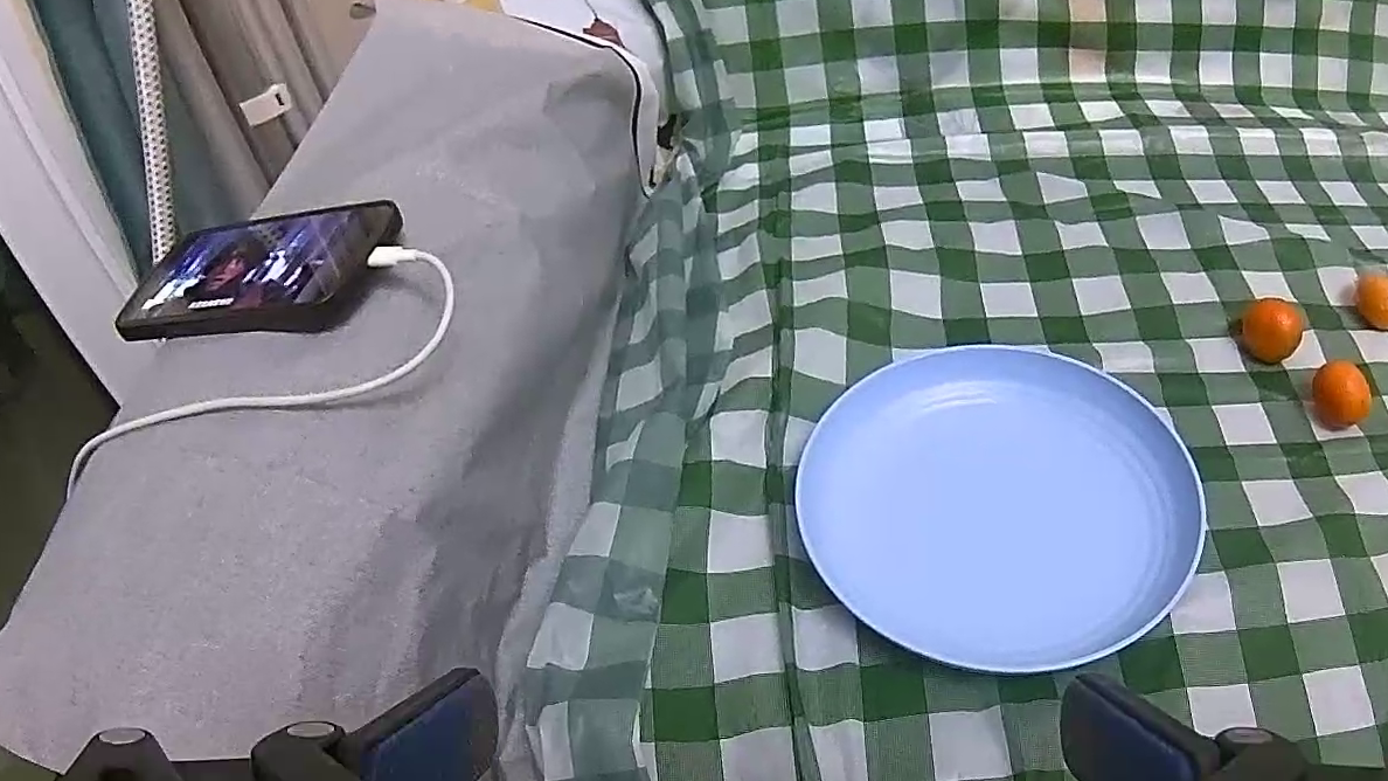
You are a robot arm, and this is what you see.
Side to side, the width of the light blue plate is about 194mm.
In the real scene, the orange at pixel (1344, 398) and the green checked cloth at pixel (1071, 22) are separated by 400mm, point to point.
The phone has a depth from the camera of 331mm.
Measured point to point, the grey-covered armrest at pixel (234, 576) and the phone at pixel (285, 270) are 147mm apart.
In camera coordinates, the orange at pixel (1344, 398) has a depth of 406mm.
